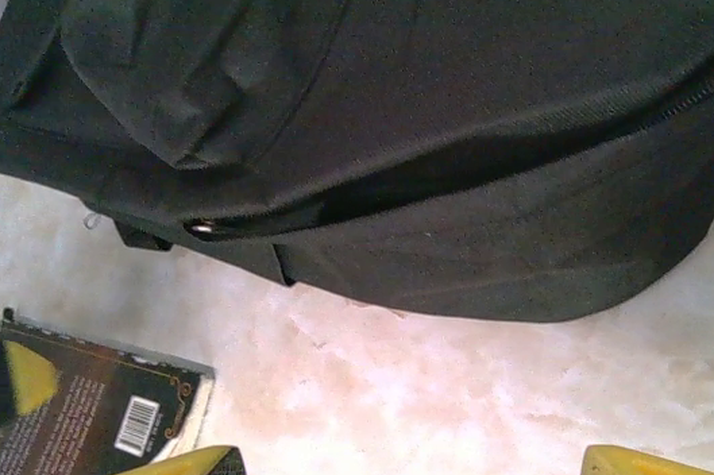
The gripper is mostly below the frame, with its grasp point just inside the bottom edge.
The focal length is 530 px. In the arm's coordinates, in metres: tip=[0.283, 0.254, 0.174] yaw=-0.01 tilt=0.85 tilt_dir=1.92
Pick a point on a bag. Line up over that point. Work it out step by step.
Bag: at (504, 131)
Spot straight below the gripper: (546, 459)
Error right in the picture ~ 0.012 m (measured parallel to the ground, though from here the point appears left of the landing spot)
Error up in the picture ~ 0.095 m
Picture right, in the arm's axes = (cos(yaw), sin(yaw)) = (cos(-0.01), sin(-0.01)) = (1.000, -0.010)
Picture up, in the arm's axes = (-sin(yaw), cos(yaw)) = (0.010, 1.000)
Move = error right * picture right + error up * picture up = 0.012 * (1.000, -0.010) + 0.095 * (0.010, 1.000) = (0.013, 0.095) m
Goal = tip + move = (0.283, 0.254) + (0.013, 0.095) = (0.296, 0.349) m
Length of the move = sqrt(0.013**2 + 0.095**2) = 0.096 m
Lined up already (within 0.02 m)? 0.096 >= 0.02, so no
